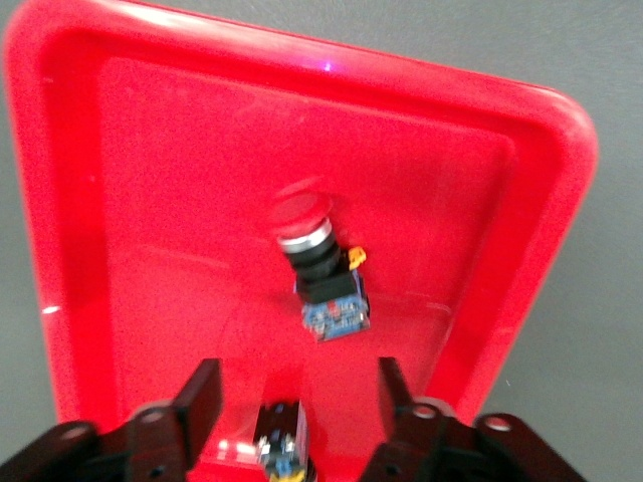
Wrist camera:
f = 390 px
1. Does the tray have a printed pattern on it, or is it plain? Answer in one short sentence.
The tray is plain, with no printed pattern.
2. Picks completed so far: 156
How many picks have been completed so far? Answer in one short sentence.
So far, 156 picks have been completed.
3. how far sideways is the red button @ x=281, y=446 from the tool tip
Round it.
2 cm left
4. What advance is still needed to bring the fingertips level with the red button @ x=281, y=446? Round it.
8 cm
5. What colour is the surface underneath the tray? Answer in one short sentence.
The surface underneath the tray is grey.
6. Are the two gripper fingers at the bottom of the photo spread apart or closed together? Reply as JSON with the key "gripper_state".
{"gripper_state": "spread apart"}
